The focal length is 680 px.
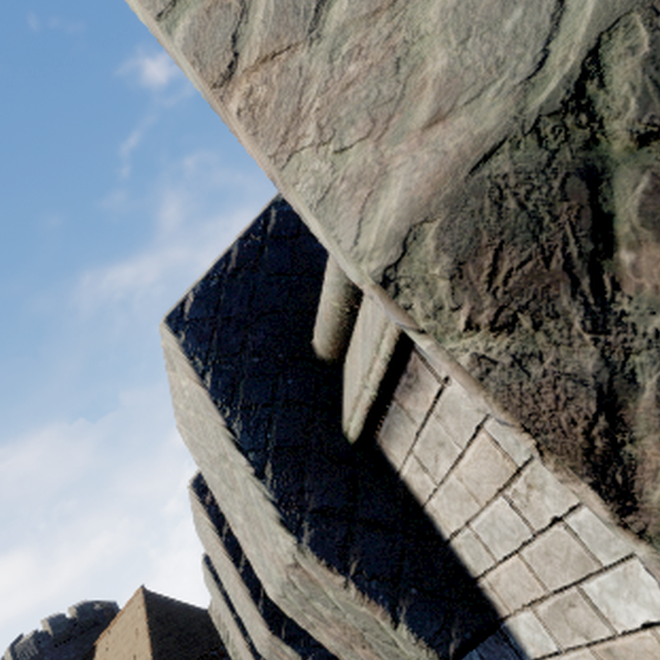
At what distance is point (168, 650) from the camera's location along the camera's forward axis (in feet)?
130

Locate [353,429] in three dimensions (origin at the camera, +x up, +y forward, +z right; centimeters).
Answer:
(-38, 287, 8)

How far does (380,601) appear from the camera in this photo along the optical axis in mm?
2719

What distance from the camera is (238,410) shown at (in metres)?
3.00

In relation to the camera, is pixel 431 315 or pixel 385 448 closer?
pixel 431 315

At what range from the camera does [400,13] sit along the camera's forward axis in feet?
3.57

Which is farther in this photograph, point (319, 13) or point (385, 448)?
point (385, 448)

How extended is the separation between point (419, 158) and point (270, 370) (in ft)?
7.01

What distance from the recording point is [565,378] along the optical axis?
3.57ft

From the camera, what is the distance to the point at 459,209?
106 centimetres

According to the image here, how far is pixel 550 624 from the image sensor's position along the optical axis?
2418 millimetres

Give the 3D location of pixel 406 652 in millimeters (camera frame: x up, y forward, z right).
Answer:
(-1203, 2837, 265)

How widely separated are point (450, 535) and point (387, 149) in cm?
200

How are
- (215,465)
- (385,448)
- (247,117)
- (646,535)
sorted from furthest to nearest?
1. (215,465)
2. (385,448)
3. (247,117)
4. (646,535)

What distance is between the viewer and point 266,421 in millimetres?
2999

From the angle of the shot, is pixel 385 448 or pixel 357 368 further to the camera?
pixel 385 448

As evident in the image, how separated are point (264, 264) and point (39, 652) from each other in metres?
54.2

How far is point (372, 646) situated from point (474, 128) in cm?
266

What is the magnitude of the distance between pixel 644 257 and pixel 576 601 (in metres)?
1.50

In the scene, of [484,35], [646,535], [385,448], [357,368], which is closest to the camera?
[484,35]

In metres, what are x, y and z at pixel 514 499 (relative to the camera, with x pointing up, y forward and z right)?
(-0.49, 2.21, 0.53)

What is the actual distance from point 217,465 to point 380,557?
41.2 inches

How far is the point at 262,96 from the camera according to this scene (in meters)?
1.22
